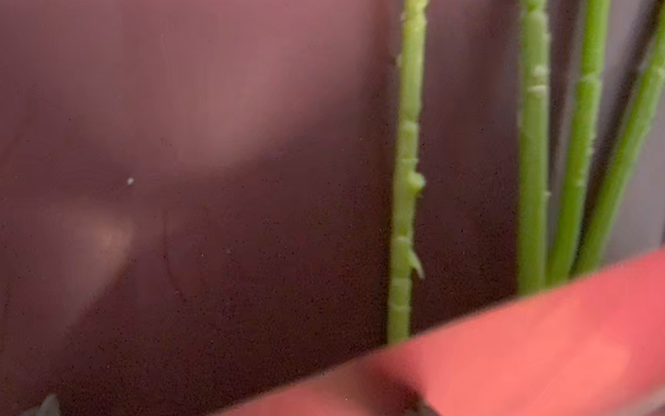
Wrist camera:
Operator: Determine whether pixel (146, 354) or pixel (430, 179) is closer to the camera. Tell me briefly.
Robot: Pixel (146, 354) is nearer the lens.
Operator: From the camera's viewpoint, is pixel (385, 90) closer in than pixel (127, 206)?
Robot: No.
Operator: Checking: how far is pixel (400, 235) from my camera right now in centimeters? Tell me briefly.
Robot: Looks like 13.3 centimetres.
